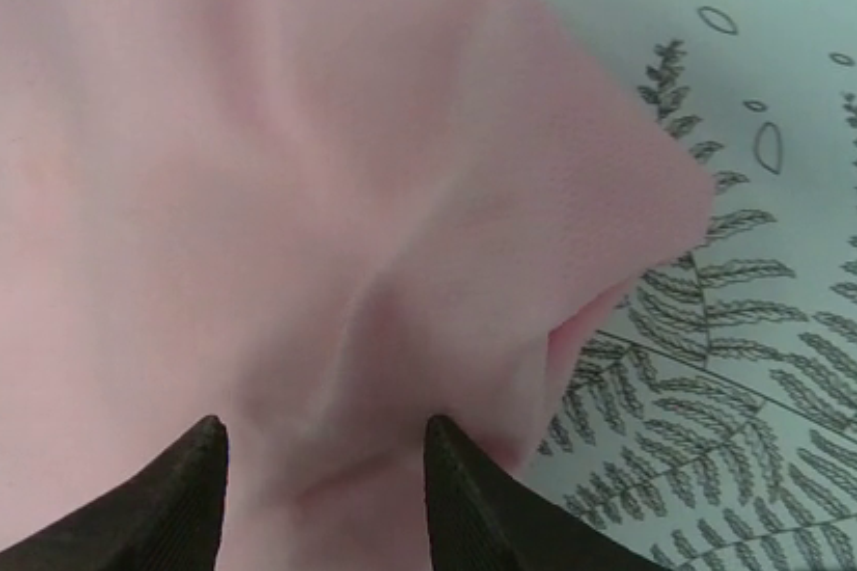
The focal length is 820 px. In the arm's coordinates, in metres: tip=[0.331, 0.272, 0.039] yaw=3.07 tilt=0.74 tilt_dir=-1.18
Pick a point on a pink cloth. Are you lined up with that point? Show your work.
Pink cloth: at (92, 136)
Spot straight below the gripper: (330, 429)
Gap right in the picture ≈ -0.045 m
Gap up in the picture ≈ 0.054 m
Picture right, in the arm's axes = (cos(yaw), sin(yaw)) = (cos(3.07), sin(3.07)) = (-0.997, 0.072)
Picture up, in the arm's axes = (-sin(yaw), cos(yaw)) = (-0.072, -0.997)
Move = gap right · picture right + gap up · picture up = -0.045 · (-0.997, 0.072) + 0.054 · (-0.072, -0.997) = (0.041, -0.057) m
Goal = tip + move = (0.331, 0.272) + (0.041, -0.057) = (0.372, 0.215) m
Distance to move = √(0.041² + (-0.057)²) = 0.070 m
Lined up (within 0.02 m)? 0.070 ≥ 0.02, so no
